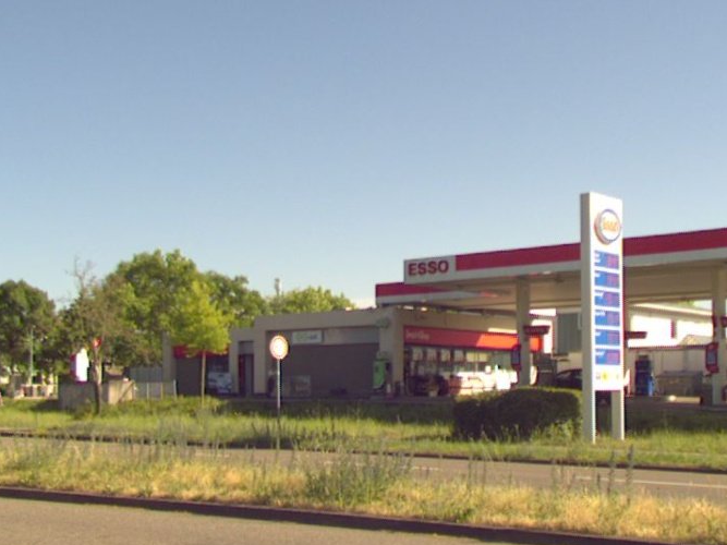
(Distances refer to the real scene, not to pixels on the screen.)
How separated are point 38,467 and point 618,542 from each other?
785cm

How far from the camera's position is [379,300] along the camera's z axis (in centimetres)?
5228

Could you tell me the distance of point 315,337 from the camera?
55149 millimetres

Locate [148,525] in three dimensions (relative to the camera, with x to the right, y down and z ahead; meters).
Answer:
(-2.17, 2.49, 10.76)

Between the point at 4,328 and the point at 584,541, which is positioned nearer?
the point at 584,541

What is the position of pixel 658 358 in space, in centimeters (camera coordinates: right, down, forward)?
(1640, 467, 6090)

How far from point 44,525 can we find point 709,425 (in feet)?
81.2

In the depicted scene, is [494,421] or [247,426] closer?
[494,421]

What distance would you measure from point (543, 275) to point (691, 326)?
139 ft

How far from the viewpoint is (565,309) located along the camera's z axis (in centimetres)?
5619

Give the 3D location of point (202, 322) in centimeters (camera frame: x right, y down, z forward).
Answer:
(-561, 169, 3762)

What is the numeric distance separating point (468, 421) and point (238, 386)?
39.7 m

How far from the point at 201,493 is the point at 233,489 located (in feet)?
1.31

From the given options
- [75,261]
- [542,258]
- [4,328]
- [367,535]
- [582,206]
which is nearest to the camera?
[367,535]

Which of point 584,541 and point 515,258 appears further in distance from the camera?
point 515,258

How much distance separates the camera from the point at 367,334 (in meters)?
53.1

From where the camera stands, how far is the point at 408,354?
194 feet

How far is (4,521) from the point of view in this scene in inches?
441

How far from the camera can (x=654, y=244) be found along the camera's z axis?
120 ft

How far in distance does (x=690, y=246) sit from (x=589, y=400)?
32.4 ft

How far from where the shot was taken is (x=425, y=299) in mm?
50596

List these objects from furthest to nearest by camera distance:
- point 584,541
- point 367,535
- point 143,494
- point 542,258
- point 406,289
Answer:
point 406,289, point 542,258, point 143,494, point 367,535, point 584,541

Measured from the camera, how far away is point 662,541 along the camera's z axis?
8821 mm
